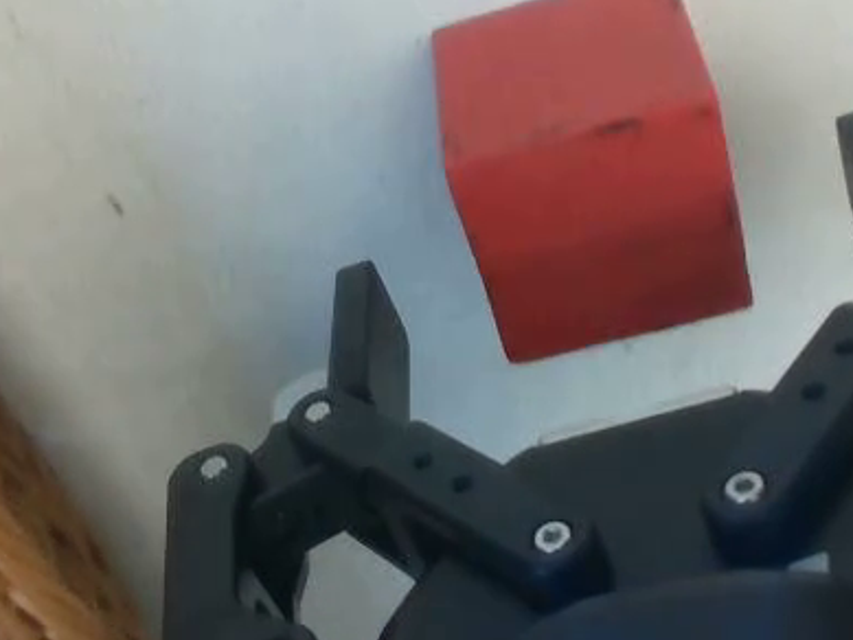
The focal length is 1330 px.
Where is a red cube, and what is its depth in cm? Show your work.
Pixel: (584, 147)
Edge pixels: (454, 197), (722, 130)
Size in the image = √((722 − 454)² + (197 − 130)²) = 276 px
Actual size ≈ 4.7 cm
Distance from the camera = focal length × actual size / size in the image = 1330 × 4.7 / 276 = 22.6 cm
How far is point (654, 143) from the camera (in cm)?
22.7
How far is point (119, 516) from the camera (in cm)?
35.7
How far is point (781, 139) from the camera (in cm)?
28.6
